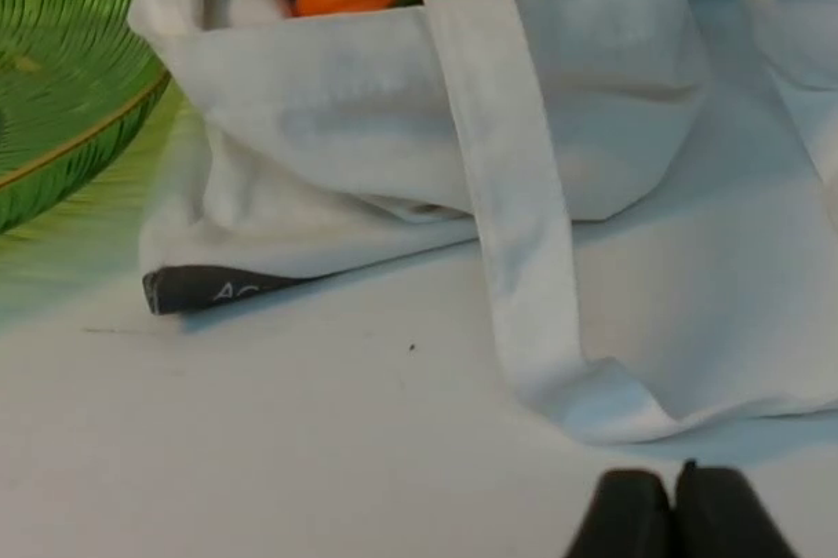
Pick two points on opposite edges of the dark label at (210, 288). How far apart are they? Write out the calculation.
Real span ~ 4.8 cm
Edge pixels: (145, 292), (310, 282)
Span in the image = sqrt((310 - 145)**2 + (292 - 282)**2) = 165 px
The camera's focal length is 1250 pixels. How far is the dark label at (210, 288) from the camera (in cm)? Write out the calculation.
Distance = focal length * real span / span in the image = 1250 * 4.8 / 165 = 36.4 cm
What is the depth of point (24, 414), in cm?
33.0
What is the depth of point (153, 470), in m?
0.316
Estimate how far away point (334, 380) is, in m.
0.345
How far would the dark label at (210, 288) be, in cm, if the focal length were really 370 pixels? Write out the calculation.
Distance = focal length * real span / span in the image = 370 * 4.8 / 165 = 10.8 cm
